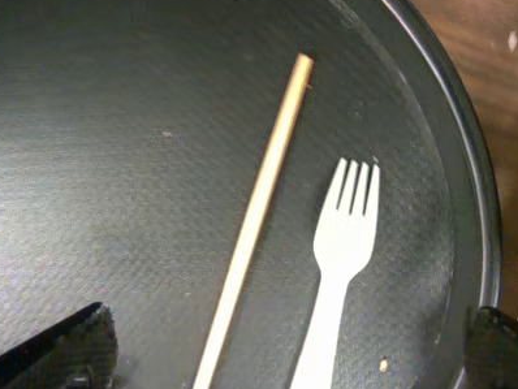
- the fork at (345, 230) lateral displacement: Right: 1.0 in.
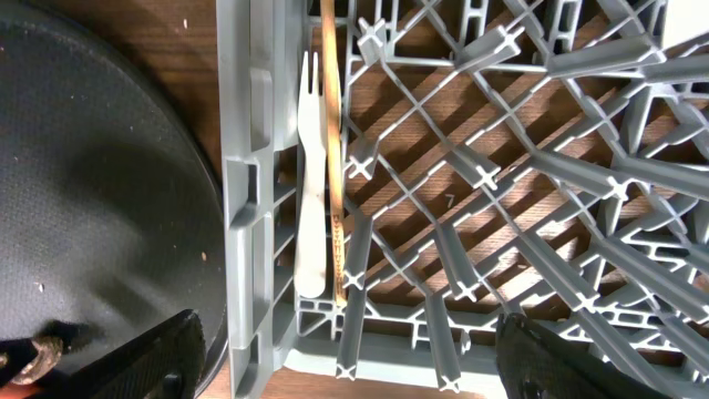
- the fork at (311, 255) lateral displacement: Left: 1.1 in.
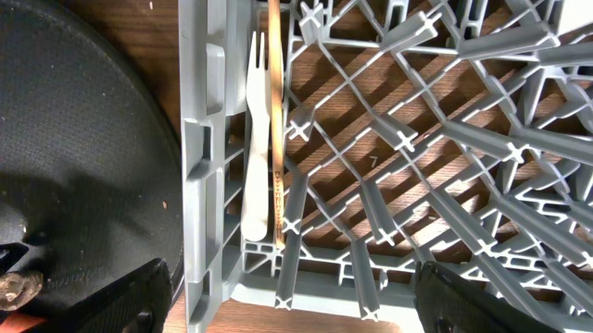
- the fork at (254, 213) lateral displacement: Left: 1.3 in.
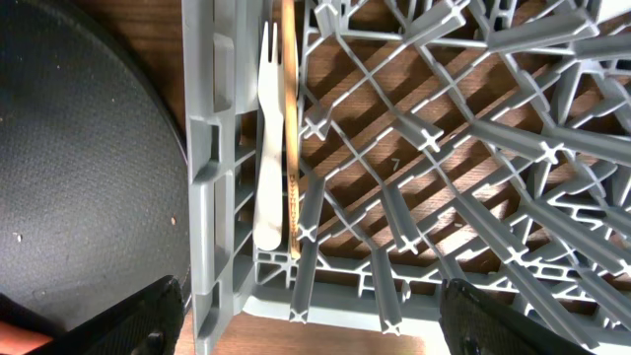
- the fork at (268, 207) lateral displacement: Left: 1.3 in.
